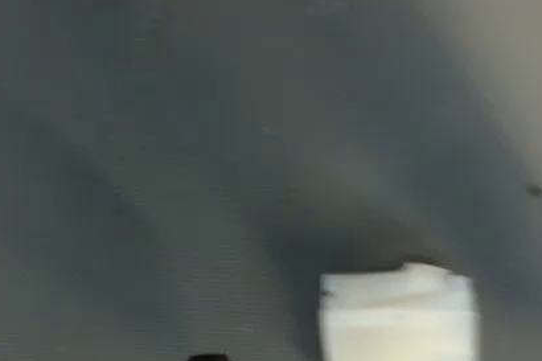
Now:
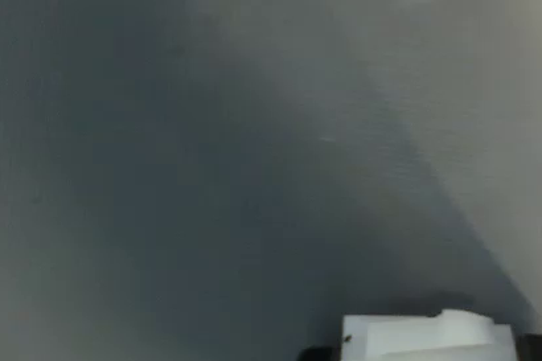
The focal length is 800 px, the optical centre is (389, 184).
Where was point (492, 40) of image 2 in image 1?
[410, 43]
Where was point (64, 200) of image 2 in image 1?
[52, 198]
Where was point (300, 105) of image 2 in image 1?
[251, 106]
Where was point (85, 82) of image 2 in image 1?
[65, 95]
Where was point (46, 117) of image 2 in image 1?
[34, 126]
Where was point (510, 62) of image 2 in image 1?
[428, 62]
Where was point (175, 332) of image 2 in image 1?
[156, 312]
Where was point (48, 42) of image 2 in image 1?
[32, 62]
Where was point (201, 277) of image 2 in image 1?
[176, 261]
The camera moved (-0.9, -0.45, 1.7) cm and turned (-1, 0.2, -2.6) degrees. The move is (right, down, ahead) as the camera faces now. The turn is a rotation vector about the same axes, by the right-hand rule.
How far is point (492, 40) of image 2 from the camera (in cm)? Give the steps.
Match in image 1: (410, 43)
Lens distortion: small
Without the rotation = (410, 43) rotated by (1, -0.2, 2.6) degrees = (414, 30)
Shift in x = 414 - 492 = -78 px
Pixels from centre = 414 - 389 = 25 px
Depth = (focal length * move right - pixels from centre * move ahead) / shift = (800 * (-0.9) - 25 * 1.7) / (-78) = (-720 - 42.5) / (-78) = -762.5 / (-78) = 9.8 cm
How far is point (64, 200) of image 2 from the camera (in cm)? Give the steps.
Match in image 1: (52, 198)
Lens distortion: small
Without the rotation = (52, 198) rotated by (1, -0.2, 2.6) degrees = (49, 169)
Shift in y = 169 - 200 = -31 px
Pixels from centre = 169 - 184 = -15 px
Depth = (focal length * move down - pixels from centre * move ahead) / shift = (800 * (-0.45) - (-15) * 1.7) / (-31) = (-360 - (-25.5)) / (-31) = -334.5 / (-31) = 10.8 cm
